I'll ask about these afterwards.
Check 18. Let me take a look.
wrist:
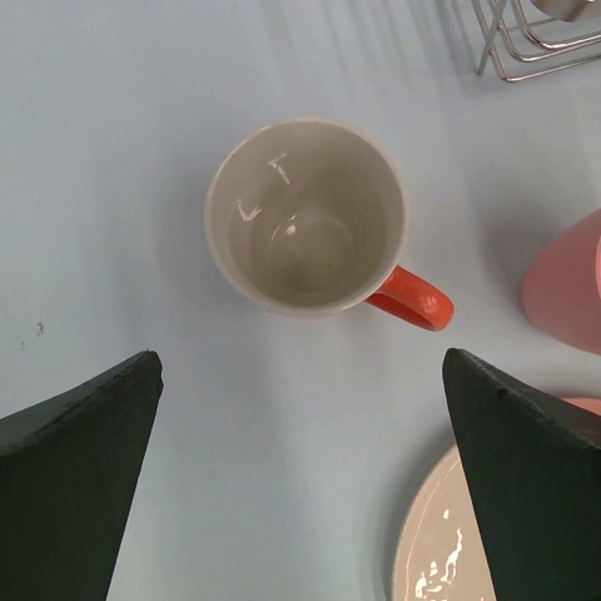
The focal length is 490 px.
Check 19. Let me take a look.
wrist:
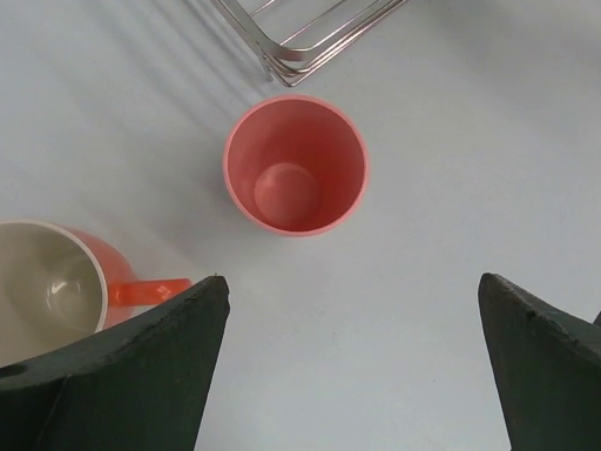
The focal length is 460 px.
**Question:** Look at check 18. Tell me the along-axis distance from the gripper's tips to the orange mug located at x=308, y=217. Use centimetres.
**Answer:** 14.2 centimeters

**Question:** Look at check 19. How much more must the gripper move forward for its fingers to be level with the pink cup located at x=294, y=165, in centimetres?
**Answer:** 18.0 centimeters

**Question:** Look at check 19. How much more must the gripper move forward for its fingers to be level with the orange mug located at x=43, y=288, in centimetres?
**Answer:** 8.3 centimeters

